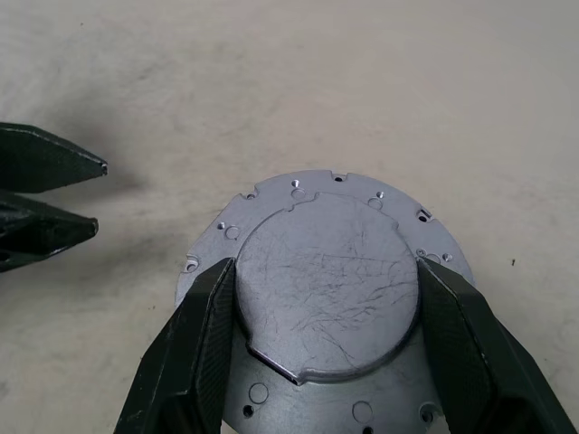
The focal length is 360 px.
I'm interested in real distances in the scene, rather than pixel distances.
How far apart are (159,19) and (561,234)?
0.260 meters

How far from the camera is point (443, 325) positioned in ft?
0.269

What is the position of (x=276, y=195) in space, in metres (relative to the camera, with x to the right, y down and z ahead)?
(-0.003, -0.007, 0.118)

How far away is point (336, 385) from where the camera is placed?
8.5 centimetres

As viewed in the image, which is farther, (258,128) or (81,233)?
(258,128)

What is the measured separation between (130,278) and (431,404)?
0.111 metres

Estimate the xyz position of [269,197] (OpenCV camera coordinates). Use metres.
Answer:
(-0.005, -0.006, 0.117)

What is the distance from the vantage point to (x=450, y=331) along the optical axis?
0.078m

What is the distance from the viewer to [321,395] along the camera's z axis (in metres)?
0.085

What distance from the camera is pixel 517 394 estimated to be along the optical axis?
60mm

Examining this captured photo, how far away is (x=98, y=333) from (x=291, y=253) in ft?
0.259

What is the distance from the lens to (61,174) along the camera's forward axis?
139 millimetres

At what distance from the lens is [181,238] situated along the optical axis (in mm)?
151

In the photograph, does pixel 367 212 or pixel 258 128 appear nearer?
pixel 367 212

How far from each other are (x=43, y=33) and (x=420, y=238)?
26.7 centimetres

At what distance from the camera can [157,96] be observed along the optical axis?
20.3 cm

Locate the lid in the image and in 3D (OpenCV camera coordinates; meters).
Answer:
(328,282), at (0.012, 0.018, 0.097)

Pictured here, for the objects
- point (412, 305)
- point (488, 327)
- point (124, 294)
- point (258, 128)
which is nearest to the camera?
point (488, 327)
